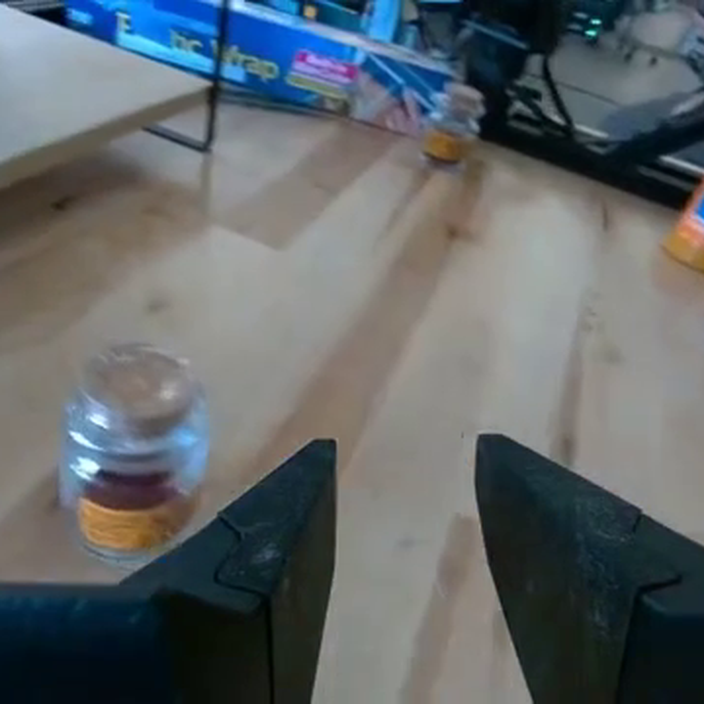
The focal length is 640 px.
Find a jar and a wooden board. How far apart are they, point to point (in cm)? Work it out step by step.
Jar: at (135, 413), depth ≈ 16.1 cm
Wooden board: at (57, 90), depth ≈ 34.3 cm
Offset across the image ≈ 19.0 cm
Depth offset = 34.3 - 16.1 = 18.2 cm
Straight-line distance = sqrt(offset across the image^2 + depth offset^2) = sqrt(19.0^2 + 18.2^2) = 26.3 cm
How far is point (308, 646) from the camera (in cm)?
7.7
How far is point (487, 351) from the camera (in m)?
0.327
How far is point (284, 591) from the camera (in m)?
0.063
